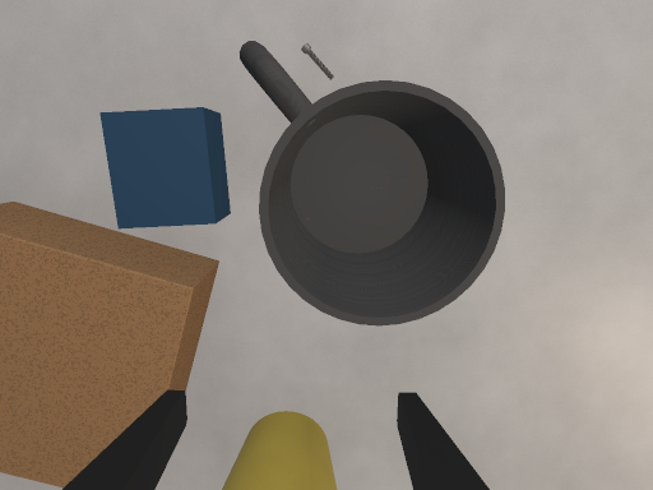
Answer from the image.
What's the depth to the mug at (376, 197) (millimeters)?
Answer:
233mm
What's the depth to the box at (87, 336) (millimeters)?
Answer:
199mm
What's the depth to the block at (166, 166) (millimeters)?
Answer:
199mm
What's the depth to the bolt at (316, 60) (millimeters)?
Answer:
218mm
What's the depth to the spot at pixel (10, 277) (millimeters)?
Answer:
193mm
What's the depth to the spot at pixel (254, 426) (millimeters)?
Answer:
262mm
